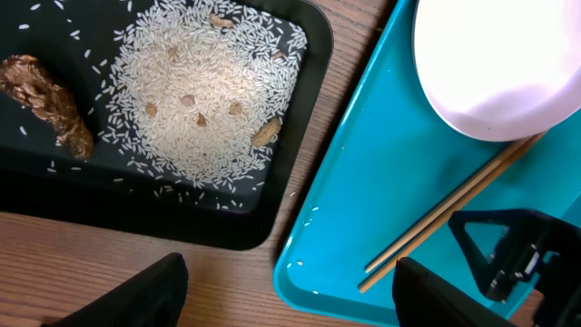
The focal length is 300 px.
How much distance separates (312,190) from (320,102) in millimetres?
75

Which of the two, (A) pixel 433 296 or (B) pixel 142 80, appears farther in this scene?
(B) pixel 142 80

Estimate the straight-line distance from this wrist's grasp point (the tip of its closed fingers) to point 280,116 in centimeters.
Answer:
16.0

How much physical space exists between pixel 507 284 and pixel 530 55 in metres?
0.188

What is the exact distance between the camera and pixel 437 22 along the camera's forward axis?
0.224m

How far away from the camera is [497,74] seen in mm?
247

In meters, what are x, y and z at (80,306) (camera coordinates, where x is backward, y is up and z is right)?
(-0.286, -0.139, -0.207)

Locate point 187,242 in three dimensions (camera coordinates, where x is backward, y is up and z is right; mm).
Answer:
(-224, -59, -79)

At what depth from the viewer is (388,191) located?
27.9cm

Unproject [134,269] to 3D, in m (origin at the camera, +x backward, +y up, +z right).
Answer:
(-0.278, -0.100, -0.149)

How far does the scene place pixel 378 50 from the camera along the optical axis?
0.715 feet

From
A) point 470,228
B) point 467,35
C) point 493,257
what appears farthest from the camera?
point 470,228

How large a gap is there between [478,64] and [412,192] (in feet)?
0.403

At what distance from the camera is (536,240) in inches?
7.16

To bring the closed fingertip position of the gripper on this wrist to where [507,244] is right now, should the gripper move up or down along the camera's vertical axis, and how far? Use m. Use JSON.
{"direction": "down", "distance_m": 0.020}

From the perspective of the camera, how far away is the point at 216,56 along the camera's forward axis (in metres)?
0.212

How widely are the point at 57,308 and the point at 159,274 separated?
0.996 ft

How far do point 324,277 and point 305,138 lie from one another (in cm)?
15.4

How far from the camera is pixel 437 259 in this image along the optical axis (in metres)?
0.321

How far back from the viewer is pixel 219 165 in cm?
24.6

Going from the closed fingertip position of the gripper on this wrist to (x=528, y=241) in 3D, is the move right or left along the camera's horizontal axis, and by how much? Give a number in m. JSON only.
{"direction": "right", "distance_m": 0.151}

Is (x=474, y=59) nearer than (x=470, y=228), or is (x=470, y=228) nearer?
(x=474, y=59)

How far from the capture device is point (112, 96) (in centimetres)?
21.4

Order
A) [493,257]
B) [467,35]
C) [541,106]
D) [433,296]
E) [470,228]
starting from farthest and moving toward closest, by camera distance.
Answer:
1. [470,228]
2. [541,106]
3. [467,35]
4. [493,257]
5. [433,296]

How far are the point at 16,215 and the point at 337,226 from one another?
277mm

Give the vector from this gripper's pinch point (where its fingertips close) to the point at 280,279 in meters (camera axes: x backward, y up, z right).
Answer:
(-0.193, -0.079, -0.009)

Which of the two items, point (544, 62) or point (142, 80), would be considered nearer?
point (142, 80)
